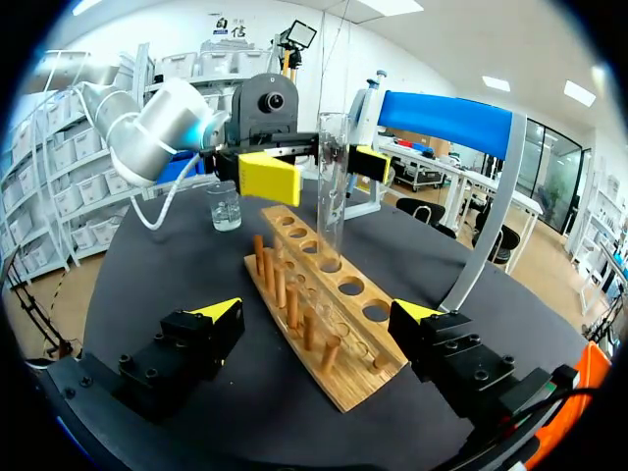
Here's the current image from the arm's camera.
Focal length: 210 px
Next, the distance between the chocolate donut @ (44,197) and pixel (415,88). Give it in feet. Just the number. Not found.
